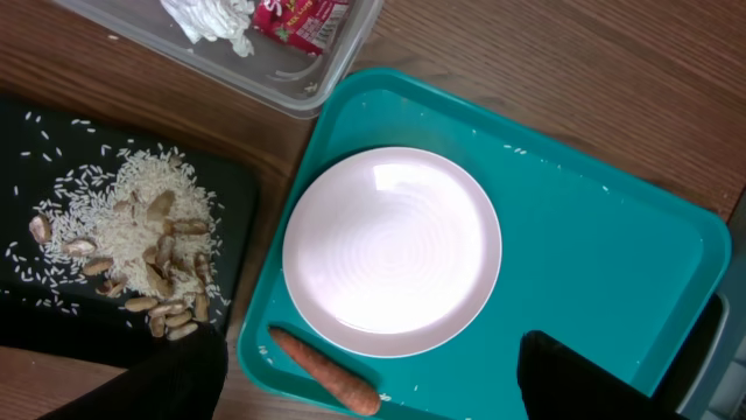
Operator: Would a move to the left bring the gripper in line with the carrot seen at column 351, row 390? Answer yes or no.
Robot: yes
Operator: How far laterally do the gripper fingers have to travel to be aligned with the teal serving tray seen at column 618, row 250? Give it in centimeters.
Robot: right by 23.7 cm
Operator: from the fingertips, is the pinkish-white plate seen at column 392, row 249 under 13 cm away
Answer yes or no.
Robot: no
